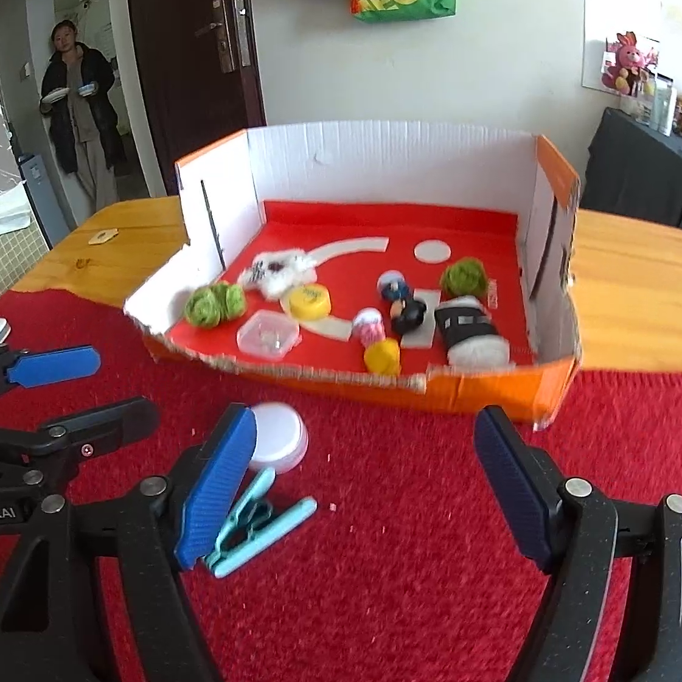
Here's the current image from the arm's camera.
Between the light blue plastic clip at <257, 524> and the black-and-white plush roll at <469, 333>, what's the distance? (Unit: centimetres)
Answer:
Estimated: 15.1 cm.
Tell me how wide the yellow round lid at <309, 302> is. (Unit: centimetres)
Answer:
Roughly 3.4 cm.
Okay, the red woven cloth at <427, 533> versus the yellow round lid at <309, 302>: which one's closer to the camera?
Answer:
Closer: the red woven cloth
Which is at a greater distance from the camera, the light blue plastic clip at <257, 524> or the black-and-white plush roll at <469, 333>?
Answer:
I think the black-and-white plush roll.
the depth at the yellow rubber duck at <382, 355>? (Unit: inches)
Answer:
Somewhere near 8.2 in.
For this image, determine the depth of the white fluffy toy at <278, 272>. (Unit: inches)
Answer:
Close to 11.5 in.
